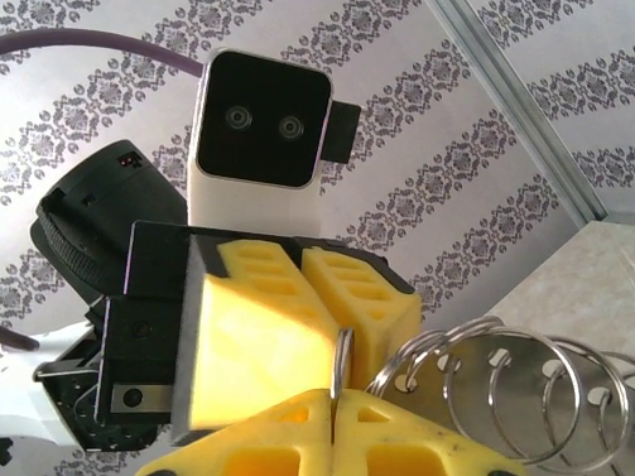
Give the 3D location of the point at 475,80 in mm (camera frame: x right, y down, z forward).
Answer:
(253, -253, 780)

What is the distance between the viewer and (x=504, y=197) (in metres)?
0.812

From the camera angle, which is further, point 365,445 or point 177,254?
point 177,254

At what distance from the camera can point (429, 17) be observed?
75.8 cm

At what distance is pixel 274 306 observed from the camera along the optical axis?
0.353ft

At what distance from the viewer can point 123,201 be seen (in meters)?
0.231

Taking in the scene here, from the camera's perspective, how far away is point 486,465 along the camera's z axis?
6.4 cm

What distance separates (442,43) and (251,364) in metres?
0.768

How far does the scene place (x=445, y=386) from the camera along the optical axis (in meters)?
0.119

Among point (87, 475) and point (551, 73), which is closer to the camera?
point (551, 73)

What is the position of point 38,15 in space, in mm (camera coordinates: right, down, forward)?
(-382, -304, 679)

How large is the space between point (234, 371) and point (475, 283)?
2.520 ft

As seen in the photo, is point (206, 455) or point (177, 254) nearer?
point (206, 455)

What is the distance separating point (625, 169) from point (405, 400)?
2.404 ft

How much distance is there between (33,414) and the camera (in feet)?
0.954

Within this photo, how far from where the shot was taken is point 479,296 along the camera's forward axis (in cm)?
82.4

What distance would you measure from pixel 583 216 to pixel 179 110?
0.673m

